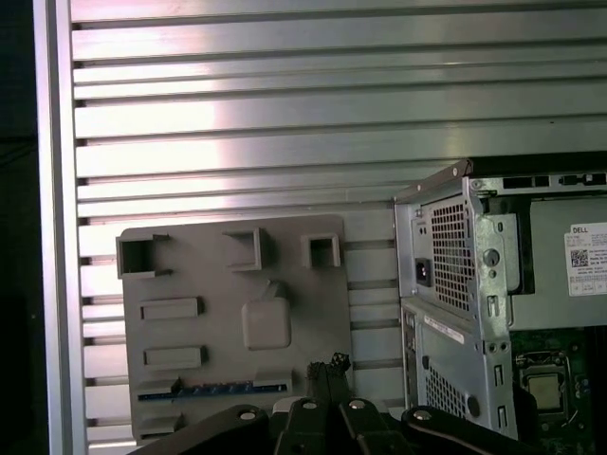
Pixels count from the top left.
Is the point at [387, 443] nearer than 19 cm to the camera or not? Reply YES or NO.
YES
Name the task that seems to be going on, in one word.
Assembly
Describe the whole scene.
A gray holder with several slots and raised brackets lies on a ribbed, silvery metal surface, with a thin bluish strip resting in its lower part. To the right is an open Dell desktop computer case with a white label and a green circuit board visible inside. Dark gripper parts reach in from the bottom edge of the photo.
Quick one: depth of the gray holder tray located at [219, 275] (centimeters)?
36.7
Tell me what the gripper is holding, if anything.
Nothing that can be seen
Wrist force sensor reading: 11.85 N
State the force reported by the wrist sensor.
11.85 N
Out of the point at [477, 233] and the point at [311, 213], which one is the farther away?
point at [311, 213]
